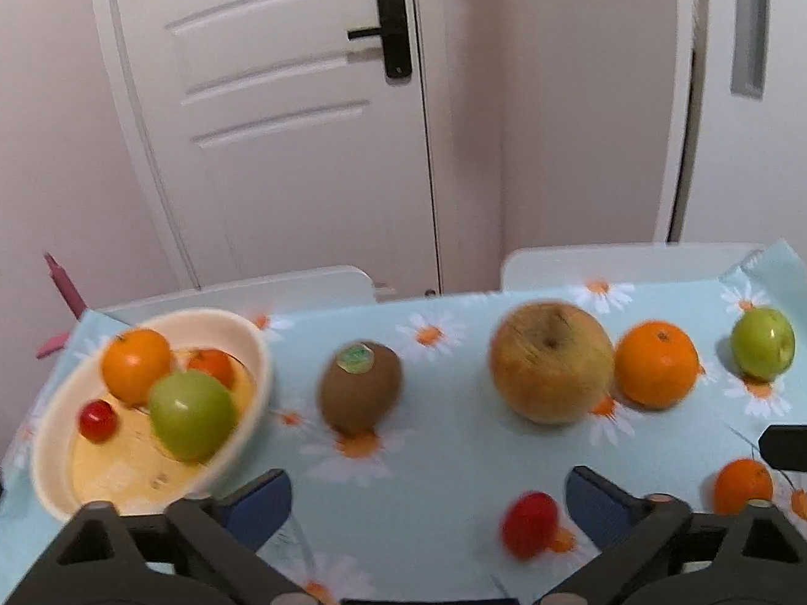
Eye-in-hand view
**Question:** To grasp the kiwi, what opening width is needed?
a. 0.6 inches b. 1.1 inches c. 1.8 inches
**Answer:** c

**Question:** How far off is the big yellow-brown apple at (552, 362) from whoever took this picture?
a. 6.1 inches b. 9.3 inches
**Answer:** b

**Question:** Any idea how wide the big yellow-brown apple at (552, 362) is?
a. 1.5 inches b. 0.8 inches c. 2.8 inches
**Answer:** c

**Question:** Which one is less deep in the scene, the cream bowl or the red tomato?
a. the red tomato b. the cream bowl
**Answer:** a

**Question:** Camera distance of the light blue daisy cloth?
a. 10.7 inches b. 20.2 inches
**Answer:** a

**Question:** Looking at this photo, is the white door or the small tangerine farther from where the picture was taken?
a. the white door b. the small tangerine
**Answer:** a

